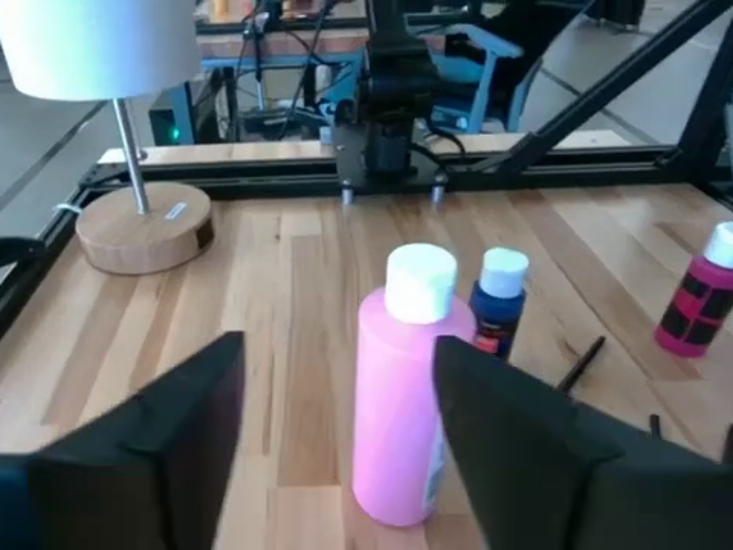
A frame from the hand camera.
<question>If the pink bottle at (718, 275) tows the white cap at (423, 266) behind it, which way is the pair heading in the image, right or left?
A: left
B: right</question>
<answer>B</answer>
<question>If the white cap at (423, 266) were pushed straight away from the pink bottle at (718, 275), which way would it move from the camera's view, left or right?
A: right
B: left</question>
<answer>B</answer>
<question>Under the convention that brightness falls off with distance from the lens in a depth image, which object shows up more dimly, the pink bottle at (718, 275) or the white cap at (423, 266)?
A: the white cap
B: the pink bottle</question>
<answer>B</answer>
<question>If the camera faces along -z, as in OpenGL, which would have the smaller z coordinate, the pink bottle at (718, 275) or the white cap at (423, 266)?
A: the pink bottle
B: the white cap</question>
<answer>A</answer>
